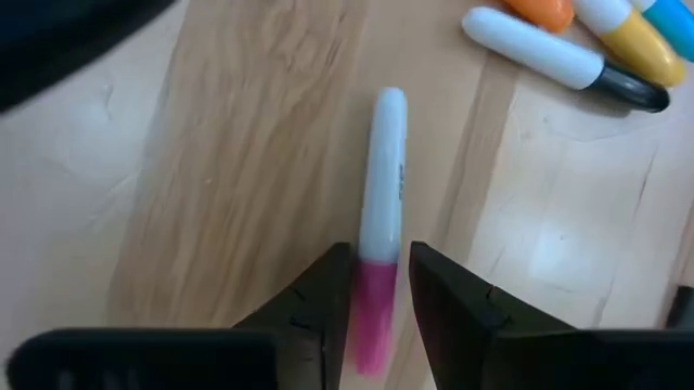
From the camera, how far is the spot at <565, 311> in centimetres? 12 centimetres
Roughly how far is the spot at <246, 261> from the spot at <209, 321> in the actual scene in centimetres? 2 centimetres
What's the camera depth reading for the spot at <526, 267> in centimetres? 11 centimetres
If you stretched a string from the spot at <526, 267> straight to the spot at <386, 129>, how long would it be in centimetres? 7 centimetres
